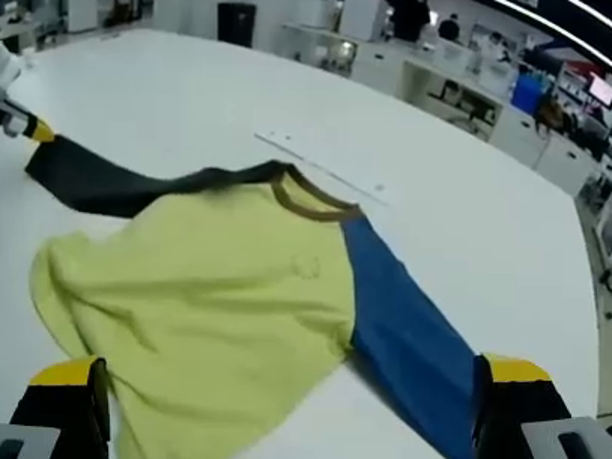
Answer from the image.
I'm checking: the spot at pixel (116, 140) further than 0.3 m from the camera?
Yes.

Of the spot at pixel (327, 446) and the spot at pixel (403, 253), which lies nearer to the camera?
The spot at pixel (327, 446).

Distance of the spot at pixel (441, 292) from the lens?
~0.369 m.

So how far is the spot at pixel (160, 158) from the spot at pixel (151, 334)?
~0.320 m.

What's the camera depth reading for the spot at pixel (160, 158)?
~0.471 m.

